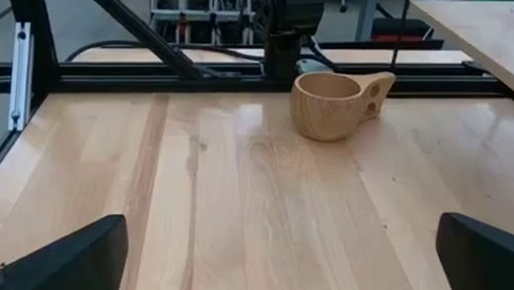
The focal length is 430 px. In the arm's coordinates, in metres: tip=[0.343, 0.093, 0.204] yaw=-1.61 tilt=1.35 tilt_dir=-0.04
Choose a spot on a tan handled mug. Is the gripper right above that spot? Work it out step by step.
Tan handled mug: pixel (334, 105)
Going straight down, the gripper lands: below the picture
Error right in the picture ≈ 0.102 m
Error up in the picture ≈ 0.388 m
Picture right, in the arm's axes = (cos(yaw), sin(yaw)) = (cos(-1.61), sin(-1.61)) = (-0.039, -0.999)
Picture up, in the arm's axes = (-sin(yaw), cos(yaw)) = (0.999, -0.039)
Move = error right × picture right + error up × picture up = 0.102 × (-0.039, -0.999) + 0.388 × (0.999, -0.039) = (0.384, -0.117) m
Target = tip + move = (0.343, 0.093) + (0.384, -0.117) = (0.727, -0.024) m
Distance to move = √(0.384² + (-0.117)²) = 0.401 m
Lined up (within 0.02 m)? 0.401 ≥ 0.02, so no
